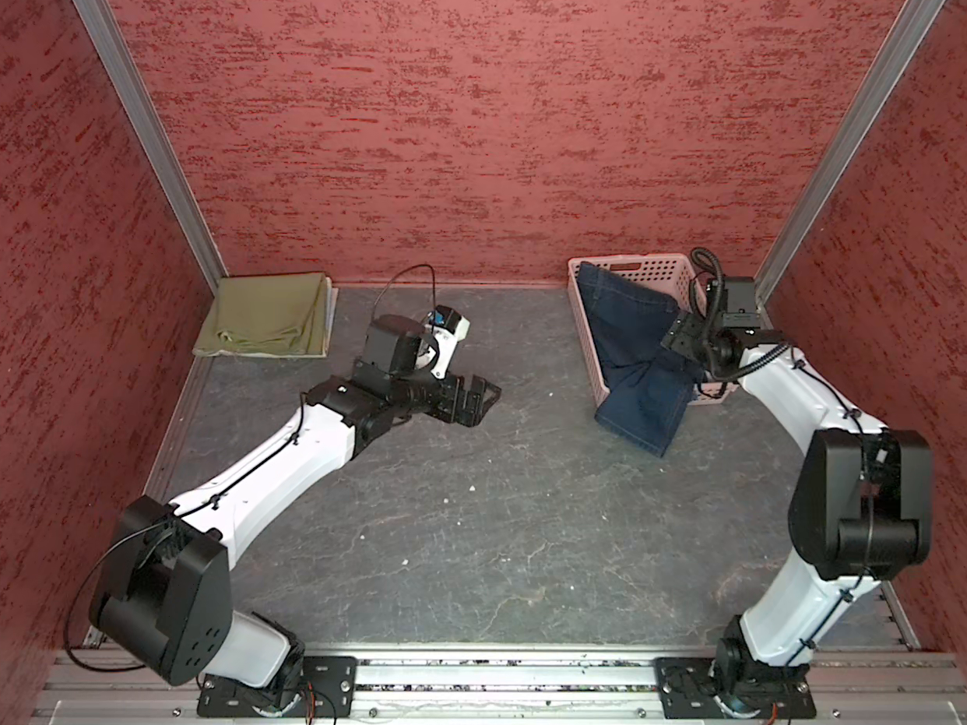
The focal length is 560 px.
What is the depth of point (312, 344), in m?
1.100
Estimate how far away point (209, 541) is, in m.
0.433
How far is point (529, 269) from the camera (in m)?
1.243
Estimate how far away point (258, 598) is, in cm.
83.0
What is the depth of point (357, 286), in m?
1.243
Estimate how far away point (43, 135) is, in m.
0.751
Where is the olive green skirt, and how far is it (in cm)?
(274, 314), 110.4 cm
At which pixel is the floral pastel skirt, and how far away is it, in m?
(332, 294), 1.214 m
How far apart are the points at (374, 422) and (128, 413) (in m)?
0.566
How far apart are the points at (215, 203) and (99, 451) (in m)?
0.509
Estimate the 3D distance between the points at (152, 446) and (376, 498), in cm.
43.2
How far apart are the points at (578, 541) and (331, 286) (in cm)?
72.5
